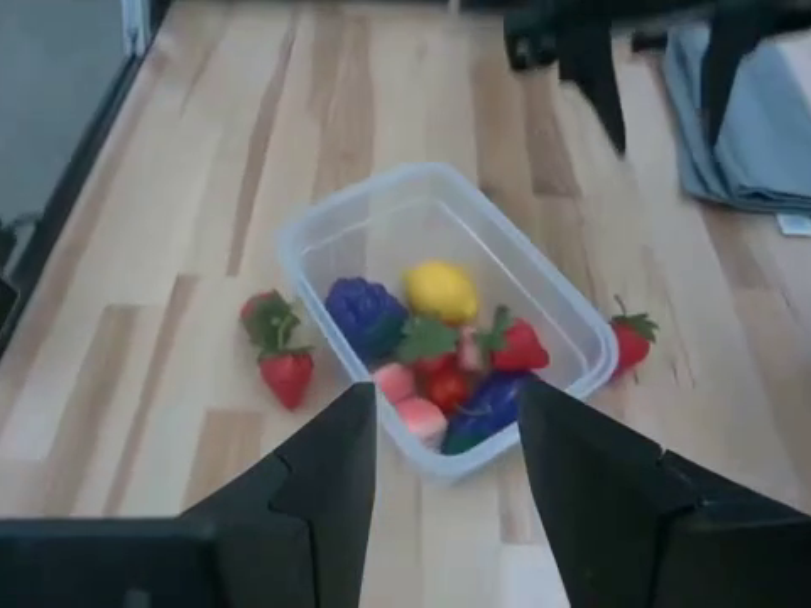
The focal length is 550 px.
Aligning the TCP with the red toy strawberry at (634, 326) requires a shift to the right.
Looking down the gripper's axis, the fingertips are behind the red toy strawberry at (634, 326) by 22.0 cm.
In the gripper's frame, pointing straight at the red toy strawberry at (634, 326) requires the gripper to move down.
